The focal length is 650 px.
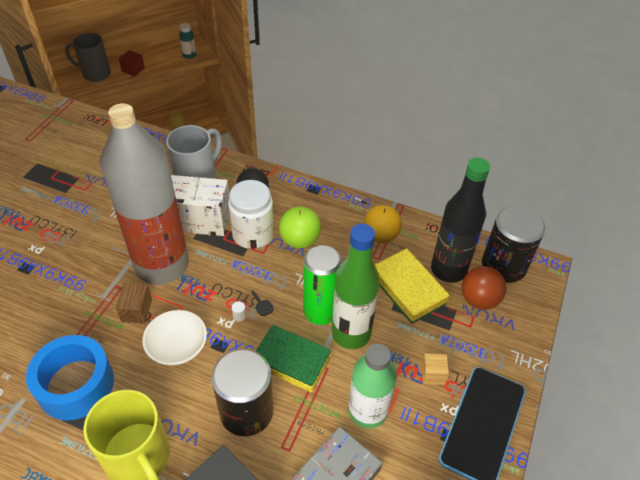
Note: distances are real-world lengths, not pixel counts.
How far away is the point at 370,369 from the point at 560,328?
1.110m

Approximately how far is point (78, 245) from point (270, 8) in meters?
1.910

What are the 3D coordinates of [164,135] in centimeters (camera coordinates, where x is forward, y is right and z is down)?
(125.0, -30.0, -20.1)

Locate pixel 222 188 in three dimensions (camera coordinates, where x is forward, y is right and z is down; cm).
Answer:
(106.3, -16.0, -8.4)

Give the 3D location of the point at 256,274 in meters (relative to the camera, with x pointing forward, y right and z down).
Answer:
(1.044, -0.102, 0.055)

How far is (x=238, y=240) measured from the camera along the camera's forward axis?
106.5 cm

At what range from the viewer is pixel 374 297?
87.3cm

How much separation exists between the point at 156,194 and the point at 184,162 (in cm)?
20.6

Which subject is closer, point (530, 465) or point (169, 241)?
point (169, 241)

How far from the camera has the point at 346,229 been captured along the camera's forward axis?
110.9 centimetres

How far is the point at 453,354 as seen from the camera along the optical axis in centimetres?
95.8

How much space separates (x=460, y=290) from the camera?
3.388 ft

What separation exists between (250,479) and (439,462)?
256 mm

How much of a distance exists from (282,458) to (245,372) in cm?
13.7

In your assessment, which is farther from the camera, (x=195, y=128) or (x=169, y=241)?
(x=195, y=128)

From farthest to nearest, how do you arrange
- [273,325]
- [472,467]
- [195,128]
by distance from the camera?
[195,128] → [273,325] → [472,467]

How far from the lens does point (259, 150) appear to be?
2.151 m

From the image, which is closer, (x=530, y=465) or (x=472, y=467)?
(x=472, y=467)

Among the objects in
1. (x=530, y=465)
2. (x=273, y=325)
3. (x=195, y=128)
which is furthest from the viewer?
(x=530, y=465)

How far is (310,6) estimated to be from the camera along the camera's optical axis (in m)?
2.719

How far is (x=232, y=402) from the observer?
0.790 meters

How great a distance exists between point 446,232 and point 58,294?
60.3cm

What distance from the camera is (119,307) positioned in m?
0.950
